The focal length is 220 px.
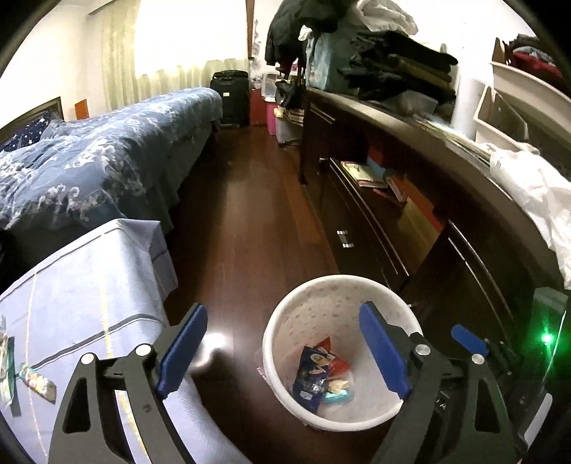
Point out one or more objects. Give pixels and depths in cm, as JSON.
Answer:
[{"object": "black suitcase", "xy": [230, 96], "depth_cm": 202.8}, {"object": "dark dresser", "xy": [410, 221], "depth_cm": 54.6}, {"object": "blue patterned cover", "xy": [107, 161], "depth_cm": 35.0}, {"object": "blue snack bag", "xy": [311, 378], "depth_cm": 36.5}]

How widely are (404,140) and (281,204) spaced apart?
0.895 meters

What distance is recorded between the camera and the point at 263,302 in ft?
2.527

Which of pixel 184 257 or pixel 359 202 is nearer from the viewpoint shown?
pixel 359 202

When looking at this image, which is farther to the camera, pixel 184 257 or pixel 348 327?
pixel 184 257

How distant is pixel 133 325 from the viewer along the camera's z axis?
15.9 centimetres

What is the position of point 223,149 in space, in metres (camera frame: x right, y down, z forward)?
(-0.539, -0.890, 1.843)

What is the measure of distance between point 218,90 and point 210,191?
5.187 ft

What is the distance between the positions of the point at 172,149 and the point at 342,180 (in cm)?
65.5

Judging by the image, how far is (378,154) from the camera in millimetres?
712

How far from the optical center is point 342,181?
0.724 meters

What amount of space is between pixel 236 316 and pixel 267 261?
0.280 meters

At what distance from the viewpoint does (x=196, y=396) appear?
13.3 centimetres

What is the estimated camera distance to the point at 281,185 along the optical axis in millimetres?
1373

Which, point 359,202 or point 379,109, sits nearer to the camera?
point 379,109

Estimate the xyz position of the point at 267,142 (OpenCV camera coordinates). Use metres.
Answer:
(-0.144, -1.012, 1.995)

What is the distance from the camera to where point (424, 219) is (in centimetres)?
48.7

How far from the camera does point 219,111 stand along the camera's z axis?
5.006 feet
